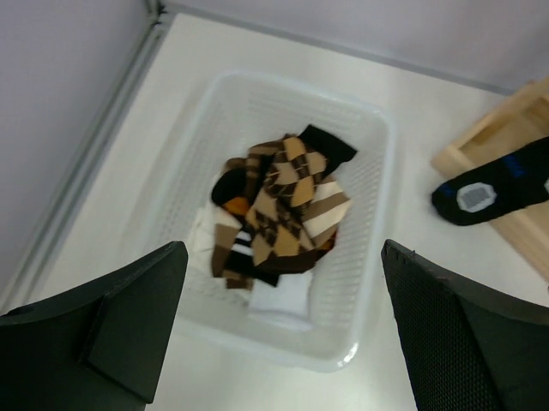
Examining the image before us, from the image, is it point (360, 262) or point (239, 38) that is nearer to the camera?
point (360, 262)

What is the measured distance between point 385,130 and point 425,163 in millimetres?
149

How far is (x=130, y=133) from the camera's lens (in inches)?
21.17

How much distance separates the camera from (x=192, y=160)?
0.438m

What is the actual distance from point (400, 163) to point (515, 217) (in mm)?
183

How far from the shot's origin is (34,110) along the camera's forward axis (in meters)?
0.449

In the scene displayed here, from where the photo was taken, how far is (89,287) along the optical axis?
0.309ft

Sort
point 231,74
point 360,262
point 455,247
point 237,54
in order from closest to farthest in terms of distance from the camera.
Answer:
point 360,262
point 231,74
point 455,247
point 237,54

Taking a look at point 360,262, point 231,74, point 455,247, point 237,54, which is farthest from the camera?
point 237,54

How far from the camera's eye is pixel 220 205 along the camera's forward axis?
0.475 m

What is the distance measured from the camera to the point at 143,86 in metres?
0.573

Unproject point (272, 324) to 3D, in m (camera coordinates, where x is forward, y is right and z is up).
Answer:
(0.430, -0.009, -0.152)

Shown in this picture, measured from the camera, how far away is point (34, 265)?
468mm

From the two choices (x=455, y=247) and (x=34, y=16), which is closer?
(x=34, y=16)

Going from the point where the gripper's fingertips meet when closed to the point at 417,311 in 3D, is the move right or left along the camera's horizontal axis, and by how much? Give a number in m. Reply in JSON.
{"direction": "right", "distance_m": 0.045}

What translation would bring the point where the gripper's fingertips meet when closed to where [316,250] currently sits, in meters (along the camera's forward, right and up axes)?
(0.305, 0.050, -0.041)

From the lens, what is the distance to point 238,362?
43.1 cm

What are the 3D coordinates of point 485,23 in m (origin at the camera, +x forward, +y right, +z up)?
(0.548, 0.342, 0.302)

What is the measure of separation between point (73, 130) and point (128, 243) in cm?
21.5

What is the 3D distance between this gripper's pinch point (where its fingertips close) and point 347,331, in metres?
0.255

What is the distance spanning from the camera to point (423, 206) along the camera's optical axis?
533 mm

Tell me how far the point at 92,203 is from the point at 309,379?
394mm

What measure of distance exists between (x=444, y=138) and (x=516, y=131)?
13.9 cm

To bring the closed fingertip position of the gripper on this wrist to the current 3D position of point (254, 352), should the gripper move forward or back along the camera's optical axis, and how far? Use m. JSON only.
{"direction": "forward", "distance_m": 0.194}

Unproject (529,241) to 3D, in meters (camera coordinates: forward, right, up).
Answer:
(0.490, 0.371, -0.053)

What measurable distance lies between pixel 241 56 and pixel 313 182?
0.307m
